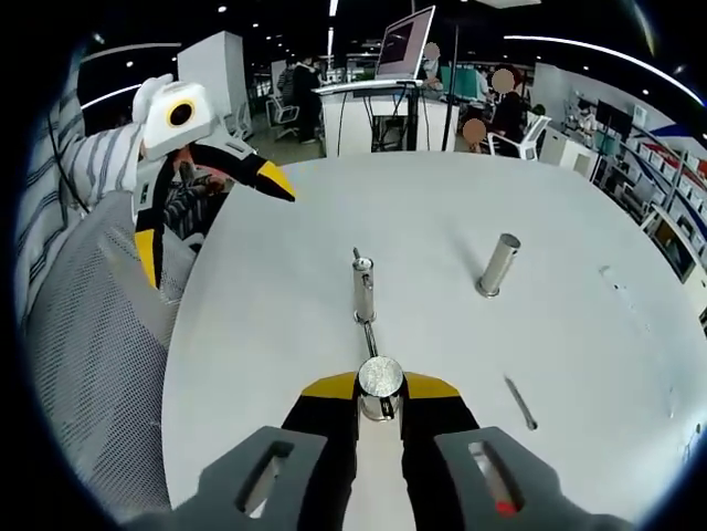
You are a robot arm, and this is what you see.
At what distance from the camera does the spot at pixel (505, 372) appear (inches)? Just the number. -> 6.0
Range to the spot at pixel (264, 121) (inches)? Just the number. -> 150.9
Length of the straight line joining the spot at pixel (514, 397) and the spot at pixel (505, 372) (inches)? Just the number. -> 0.9
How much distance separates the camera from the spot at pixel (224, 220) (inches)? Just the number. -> 12.4
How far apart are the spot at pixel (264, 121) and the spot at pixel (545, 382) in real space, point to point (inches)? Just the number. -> 213.4
